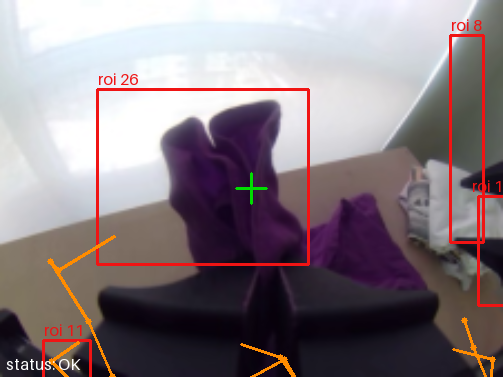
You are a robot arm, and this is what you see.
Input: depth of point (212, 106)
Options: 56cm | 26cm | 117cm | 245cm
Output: 56cm
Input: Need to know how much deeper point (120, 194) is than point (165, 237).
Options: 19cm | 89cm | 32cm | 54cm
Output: 32cm
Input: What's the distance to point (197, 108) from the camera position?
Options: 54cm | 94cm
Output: 54cm
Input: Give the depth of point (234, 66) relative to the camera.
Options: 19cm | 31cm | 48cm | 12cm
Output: 48cm
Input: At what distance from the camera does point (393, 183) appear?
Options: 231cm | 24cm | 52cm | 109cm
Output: 52cm
